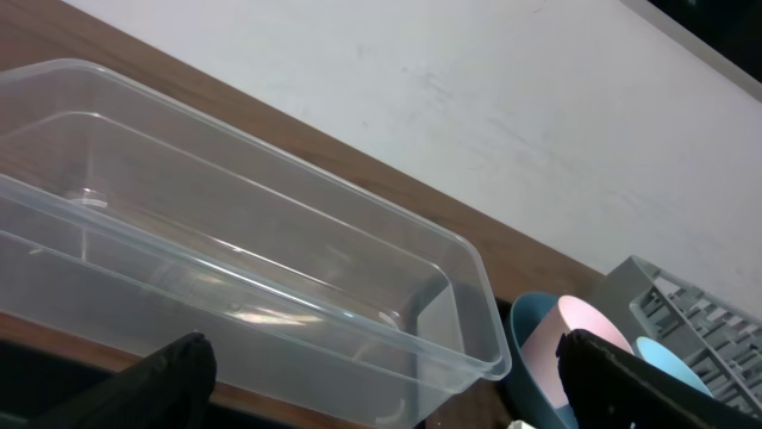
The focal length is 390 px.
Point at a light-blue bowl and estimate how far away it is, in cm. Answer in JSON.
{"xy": [657, 350], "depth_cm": 36.7}
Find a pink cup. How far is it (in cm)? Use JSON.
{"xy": [536, 349], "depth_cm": 33.6}
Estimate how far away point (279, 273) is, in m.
0.329
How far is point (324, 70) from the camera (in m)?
0.550
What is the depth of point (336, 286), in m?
0.344
